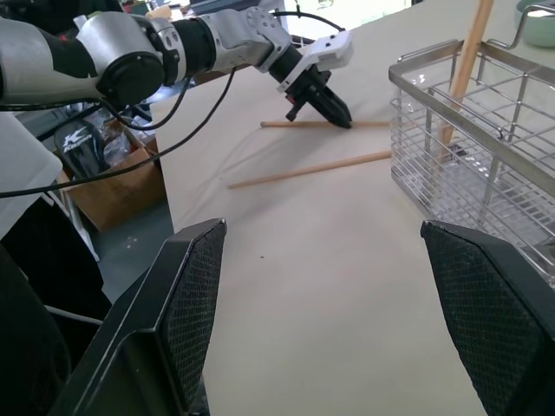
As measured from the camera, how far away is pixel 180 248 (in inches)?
2.92

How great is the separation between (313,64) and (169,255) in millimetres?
423

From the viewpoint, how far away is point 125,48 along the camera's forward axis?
1.038 feet

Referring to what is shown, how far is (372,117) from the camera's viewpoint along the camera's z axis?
495mm

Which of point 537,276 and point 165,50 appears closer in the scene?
point 537,276

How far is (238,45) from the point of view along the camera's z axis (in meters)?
0.402

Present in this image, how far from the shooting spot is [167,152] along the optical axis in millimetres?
541

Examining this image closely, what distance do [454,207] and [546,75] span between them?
111mm

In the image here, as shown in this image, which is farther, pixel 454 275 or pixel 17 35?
pixel 17 35

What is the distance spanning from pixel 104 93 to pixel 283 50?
0.224 meters

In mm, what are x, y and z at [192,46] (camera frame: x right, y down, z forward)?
(-88, -177, 371)

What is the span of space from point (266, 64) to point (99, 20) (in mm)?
204

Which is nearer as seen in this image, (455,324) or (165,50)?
(455,324)

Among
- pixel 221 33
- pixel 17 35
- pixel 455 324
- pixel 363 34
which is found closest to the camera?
pixel 455 324

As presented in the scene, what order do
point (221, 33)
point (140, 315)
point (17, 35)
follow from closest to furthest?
point (140, 315)
point (17, 35)
point (221, 33)

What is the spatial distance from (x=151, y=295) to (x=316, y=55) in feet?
1.408

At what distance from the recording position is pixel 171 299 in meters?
0.062

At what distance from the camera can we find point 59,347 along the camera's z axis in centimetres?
30.5

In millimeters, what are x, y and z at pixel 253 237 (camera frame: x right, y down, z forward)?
(-22, 33, 383)

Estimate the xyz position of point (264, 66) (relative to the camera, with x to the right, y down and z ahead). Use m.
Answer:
(-0.013, -0.188, 0.452)

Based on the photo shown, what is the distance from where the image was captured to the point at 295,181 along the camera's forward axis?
0.433 m

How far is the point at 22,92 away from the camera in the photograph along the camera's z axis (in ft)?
0.936

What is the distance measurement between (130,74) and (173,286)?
1.050ft
